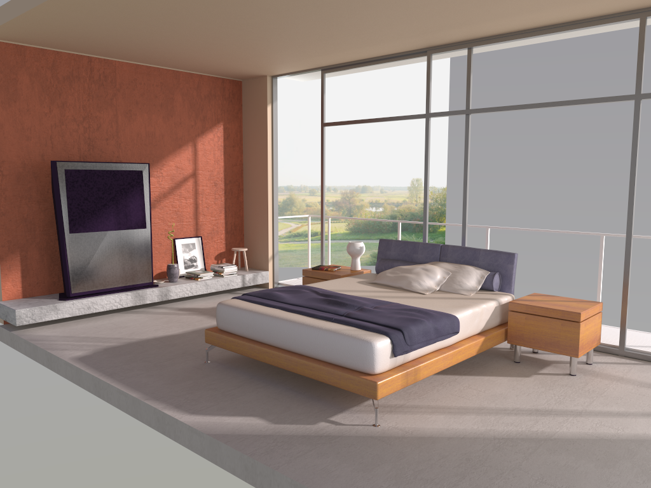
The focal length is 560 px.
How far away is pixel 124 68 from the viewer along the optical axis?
7.22m

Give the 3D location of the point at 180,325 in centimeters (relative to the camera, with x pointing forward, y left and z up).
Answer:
(642, 165, -92)

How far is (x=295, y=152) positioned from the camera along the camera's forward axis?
82.5 feet

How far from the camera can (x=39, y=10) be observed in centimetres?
508

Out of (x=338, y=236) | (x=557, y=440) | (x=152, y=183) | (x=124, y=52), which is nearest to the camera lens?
(x=557, y=440)

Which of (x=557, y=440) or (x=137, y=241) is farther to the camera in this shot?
(x=137, y=241)

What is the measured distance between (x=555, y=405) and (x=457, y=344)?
0.85 metres

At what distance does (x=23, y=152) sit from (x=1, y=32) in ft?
4.27

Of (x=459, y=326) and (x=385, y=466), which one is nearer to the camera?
(x=385, y=466)

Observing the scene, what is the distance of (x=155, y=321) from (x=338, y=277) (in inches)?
86.3

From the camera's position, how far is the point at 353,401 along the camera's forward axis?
13.8ft

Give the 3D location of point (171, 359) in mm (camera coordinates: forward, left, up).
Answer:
(5199, 1416, -1064)

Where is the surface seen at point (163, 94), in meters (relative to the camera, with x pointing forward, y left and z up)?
(7.65, 2.20, 2.02)

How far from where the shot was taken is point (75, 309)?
6.42m

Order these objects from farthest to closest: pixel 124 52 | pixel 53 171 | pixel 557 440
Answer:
pixel 124 52 → pixel 53 171 → pixel 557 440

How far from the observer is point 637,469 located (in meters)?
3.24

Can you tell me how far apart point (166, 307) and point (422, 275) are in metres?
3.49

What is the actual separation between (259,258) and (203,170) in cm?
157

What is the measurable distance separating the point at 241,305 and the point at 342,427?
61.7 inches

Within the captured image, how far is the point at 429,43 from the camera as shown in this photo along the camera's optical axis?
247 inches

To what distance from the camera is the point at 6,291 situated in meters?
6.41

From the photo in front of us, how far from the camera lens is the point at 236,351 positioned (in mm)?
4786

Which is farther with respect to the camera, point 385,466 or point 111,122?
point 111,122
